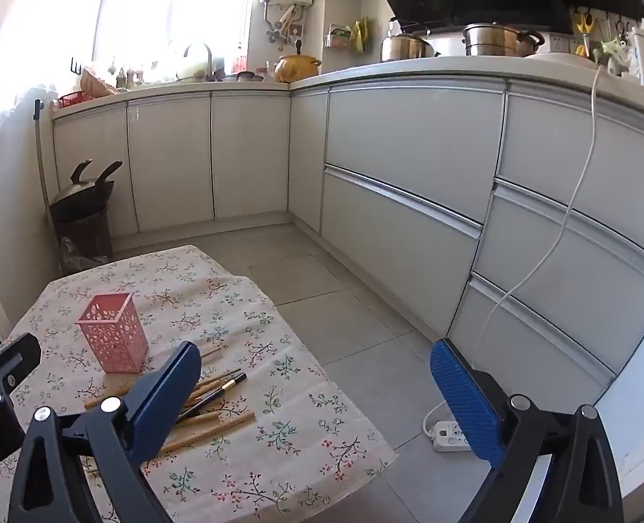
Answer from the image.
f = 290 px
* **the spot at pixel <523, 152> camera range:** 41.5 centimeters
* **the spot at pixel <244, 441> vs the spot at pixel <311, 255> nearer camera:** the spot at pixel <244, 441>
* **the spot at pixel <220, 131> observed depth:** 118.4 centimeters
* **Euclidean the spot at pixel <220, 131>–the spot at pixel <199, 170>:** 21.3 centimeters
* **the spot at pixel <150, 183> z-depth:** 112.8 centimeters
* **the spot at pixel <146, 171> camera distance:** 109.2 centimeters
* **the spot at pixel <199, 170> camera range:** 122.2 centimeters
